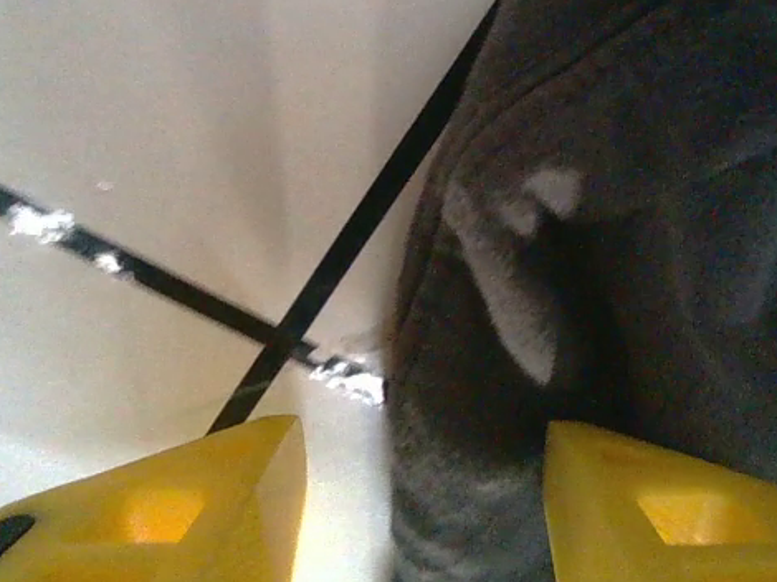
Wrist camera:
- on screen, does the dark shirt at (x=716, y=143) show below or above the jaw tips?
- In the image, the dark shirt at (x=716, y=143) is above the jaw tips.
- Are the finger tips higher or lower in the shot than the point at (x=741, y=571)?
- In the shot, the finger tips appear higher than the point at (x=741, y=571).
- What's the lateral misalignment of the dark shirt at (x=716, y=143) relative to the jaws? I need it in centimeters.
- 3.2 cm to the right, approximately.
